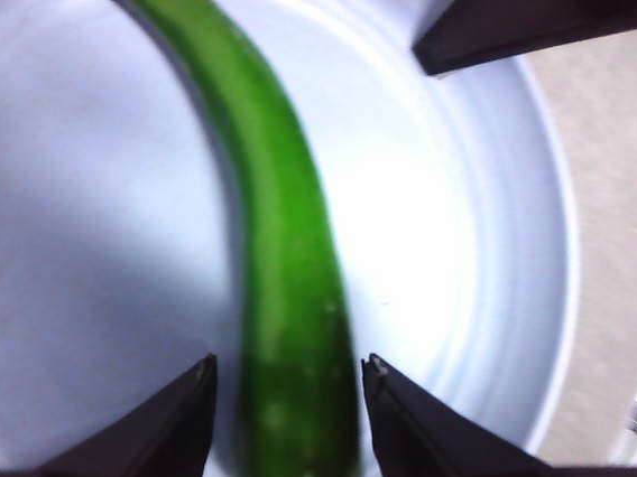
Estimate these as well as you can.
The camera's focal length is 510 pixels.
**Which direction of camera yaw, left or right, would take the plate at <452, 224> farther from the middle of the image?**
left

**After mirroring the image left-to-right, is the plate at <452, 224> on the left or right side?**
left

